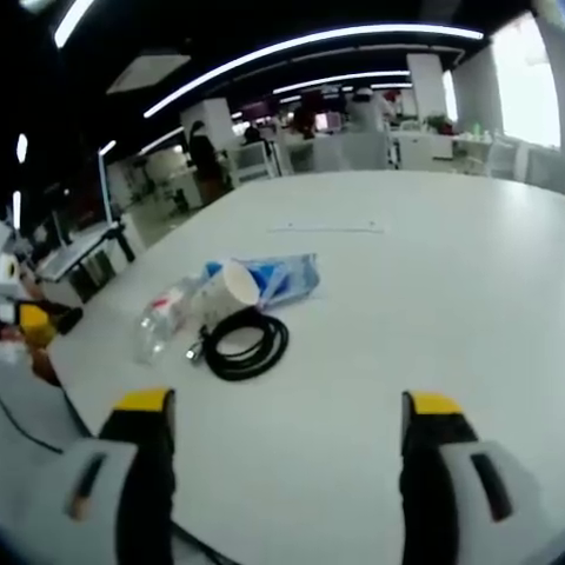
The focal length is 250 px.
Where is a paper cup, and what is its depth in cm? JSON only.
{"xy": [232, 291], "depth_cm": 29.7}
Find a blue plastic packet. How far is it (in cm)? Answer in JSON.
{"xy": [285, 279], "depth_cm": 39.7}
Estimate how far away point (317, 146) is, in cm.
144.5
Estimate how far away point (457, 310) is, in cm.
27.1
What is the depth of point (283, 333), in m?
0.308
